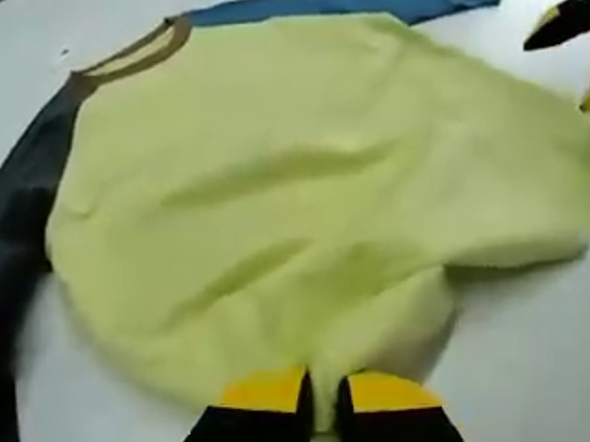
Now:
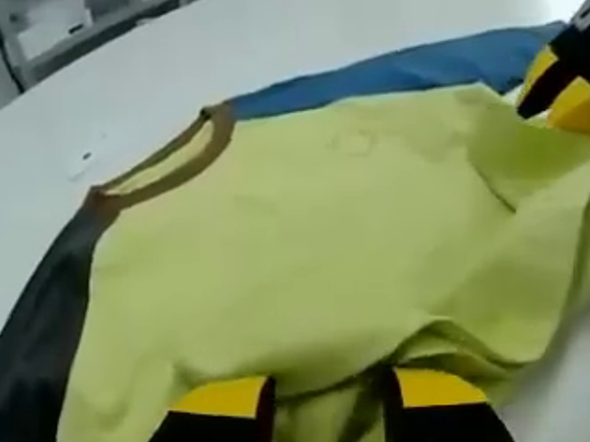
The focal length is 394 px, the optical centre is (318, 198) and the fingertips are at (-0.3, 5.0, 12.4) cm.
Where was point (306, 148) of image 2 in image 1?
[246, 48]
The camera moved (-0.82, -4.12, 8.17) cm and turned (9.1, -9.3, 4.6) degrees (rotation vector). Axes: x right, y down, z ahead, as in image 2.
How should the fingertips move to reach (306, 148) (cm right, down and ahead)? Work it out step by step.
Same point in image 1: (246, 48)
Lens distortion: too large to triangulate
Depth ≈ 26.8 cm
Right of the camera = (x - centre x) · depth / focal length = (306 - 318) · 26.8 / 394 = -0.8 cm
Down from the camera = (y - centre y) · depth / focal length = (148 - 198) · 26.8 / 394 = -3.4 cm
From the fingertips = (right, down, depth) - fingertips = (-0.8, -3.4, 26.8) - (-0.3, 5.0, 12.4) = (-0.5, -8.4, 14.4) cm
Would the fingertips close on that exact spot? no
